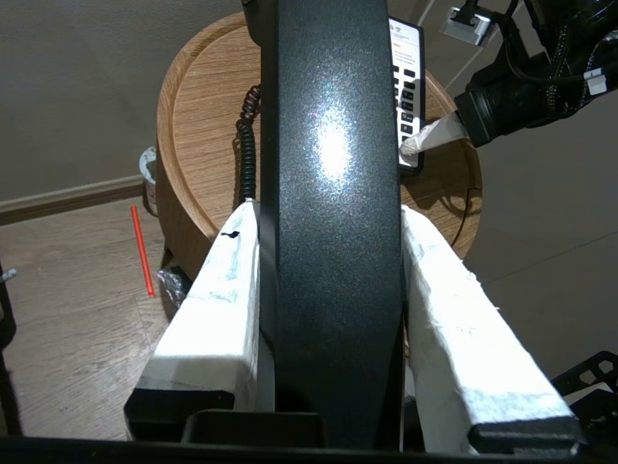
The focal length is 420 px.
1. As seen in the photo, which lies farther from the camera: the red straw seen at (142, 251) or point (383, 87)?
the red straw seen at (142, 251)
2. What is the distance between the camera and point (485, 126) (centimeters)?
39.9 centimeters
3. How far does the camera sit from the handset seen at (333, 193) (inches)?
3.8 inches
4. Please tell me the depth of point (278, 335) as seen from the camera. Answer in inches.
3.5 inches
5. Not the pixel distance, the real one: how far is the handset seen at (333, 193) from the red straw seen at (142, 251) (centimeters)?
100.3 centimeters
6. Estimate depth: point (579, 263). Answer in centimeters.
96.3 centimeters
